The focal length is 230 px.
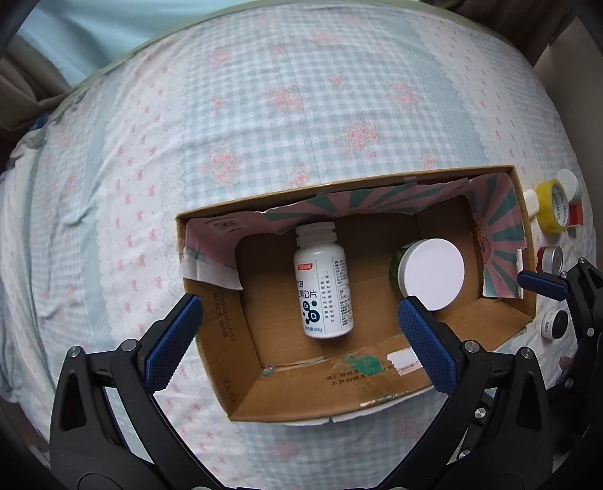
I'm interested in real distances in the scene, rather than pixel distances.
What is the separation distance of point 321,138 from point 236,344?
240mm

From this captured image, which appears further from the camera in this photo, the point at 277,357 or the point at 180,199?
the point at 180,199

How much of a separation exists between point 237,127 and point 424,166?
23.9cm

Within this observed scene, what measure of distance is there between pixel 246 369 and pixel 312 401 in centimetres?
7.2

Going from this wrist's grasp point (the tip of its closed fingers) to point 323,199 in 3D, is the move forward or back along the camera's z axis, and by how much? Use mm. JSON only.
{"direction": "forward", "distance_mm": 40}

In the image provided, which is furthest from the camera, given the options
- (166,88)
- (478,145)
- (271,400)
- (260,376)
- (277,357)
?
(166,88)

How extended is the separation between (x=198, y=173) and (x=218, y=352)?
20.6 cm

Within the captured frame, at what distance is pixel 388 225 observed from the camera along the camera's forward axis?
243mm

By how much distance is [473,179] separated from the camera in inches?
6.59

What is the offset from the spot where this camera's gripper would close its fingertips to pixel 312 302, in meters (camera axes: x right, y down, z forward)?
(0.010, 0.028, 0.067)

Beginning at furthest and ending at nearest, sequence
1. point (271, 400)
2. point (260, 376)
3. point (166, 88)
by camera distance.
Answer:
point (166, 88), point (260, 376), point (271, 400)

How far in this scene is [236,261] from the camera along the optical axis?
9.42 inches

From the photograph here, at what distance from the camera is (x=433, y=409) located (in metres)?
0.213

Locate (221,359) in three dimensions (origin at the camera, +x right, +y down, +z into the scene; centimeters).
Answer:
(-6.5, 10.4, 15.8)

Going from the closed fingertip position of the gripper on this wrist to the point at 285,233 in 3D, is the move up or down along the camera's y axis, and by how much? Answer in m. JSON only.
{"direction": "up", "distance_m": 0.032}

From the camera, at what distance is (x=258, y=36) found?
28.4cm

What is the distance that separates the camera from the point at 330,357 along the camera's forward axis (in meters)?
0.230

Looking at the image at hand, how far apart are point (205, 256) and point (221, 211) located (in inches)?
1.76

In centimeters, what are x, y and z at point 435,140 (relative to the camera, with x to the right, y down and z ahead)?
(17.8, -12.0, 25.6)

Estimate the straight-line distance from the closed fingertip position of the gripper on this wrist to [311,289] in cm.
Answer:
7.1

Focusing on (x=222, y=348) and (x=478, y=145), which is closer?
(x=222, y=348)

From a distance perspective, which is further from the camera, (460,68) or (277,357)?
(460,68)

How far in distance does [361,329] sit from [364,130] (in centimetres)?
23.3

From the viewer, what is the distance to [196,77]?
281 mm

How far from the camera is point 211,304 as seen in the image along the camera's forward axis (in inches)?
6.80

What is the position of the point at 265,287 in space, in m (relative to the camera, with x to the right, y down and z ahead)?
(-0.039, 0.060, 0.238)

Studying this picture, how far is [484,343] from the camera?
5.76 inches
